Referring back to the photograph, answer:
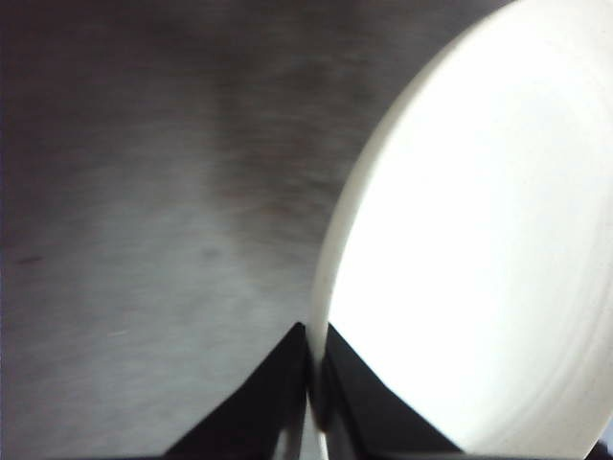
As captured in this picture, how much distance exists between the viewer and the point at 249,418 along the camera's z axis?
7.6 centimetres

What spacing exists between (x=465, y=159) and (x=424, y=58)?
0.15 m

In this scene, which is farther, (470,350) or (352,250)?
(470,350)

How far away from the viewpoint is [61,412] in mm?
190

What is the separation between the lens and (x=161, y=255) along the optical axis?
0.20 metres

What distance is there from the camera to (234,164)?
20.5 centimetres

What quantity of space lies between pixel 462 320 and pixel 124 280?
0.14 meters

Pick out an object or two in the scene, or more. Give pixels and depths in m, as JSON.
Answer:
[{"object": "plate", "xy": [480, 259], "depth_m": 0.150}]

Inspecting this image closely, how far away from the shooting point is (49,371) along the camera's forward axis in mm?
183

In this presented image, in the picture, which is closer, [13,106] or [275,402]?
[275,402]

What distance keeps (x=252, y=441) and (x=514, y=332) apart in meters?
0.14

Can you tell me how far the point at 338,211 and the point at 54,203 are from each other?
0.444 ft

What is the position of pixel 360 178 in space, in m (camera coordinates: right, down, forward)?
(0.009, -0.010, 0.084)

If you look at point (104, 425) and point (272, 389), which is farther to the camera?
point (104, 425)

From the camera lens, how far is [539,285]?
18.2 centimetres

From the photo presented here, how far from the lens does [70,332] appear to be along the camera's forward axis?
0.18 metres

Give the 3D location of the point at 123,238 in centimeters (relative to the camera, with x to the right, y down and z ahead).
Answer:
(-8.1, 0.3, 18.6)

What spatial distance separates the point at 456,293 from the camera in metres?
0.15
